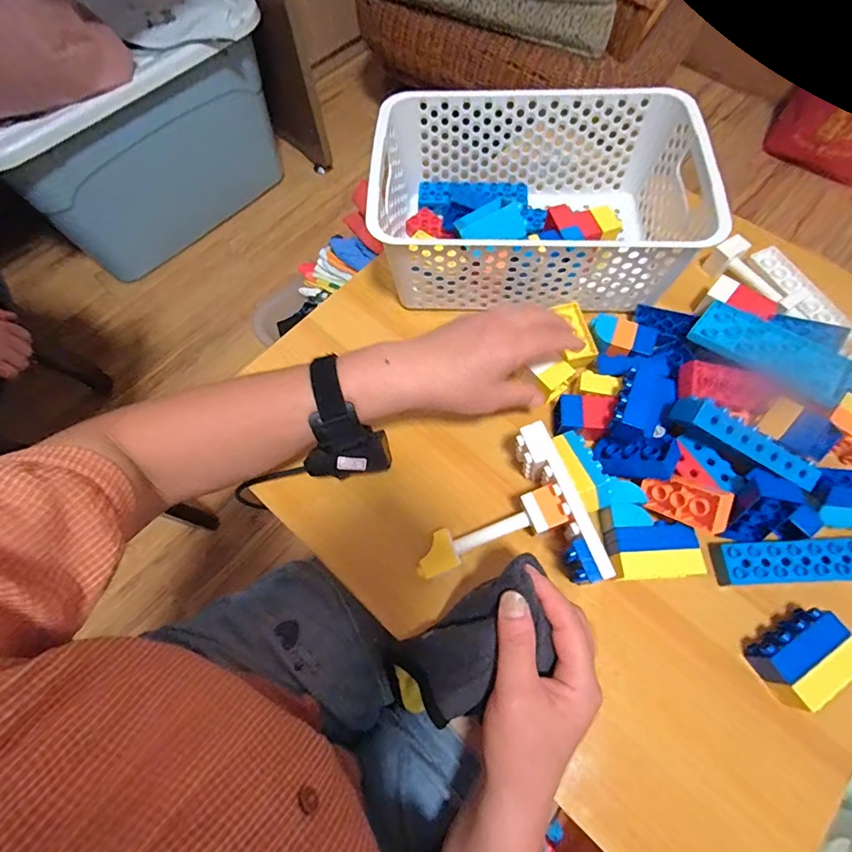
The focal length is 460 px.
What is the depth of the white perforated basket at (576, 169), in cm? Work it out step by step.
Opposite edges: (365, 204), (727, 198)
True span ≈ 37.3 cm
Apparent span = √((727 − 365)² + (204 − 198)²) = 362 px
Distance = focal length × true span ÷ apparent span = 460 × 37.3 ÷ 362 = 47.4 cm
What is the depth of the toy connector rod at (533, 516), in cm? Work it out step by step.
Opposite edges: (416, 568), (566, 507)
True span ≈ 13.2 cm
Apparent span = √((566 − 416)² + (568 − 507)²) = 162 px
Distance = focal length × true span ÷ apparent span = 460 × 13.2 ÷ 162 = 37.5 cm
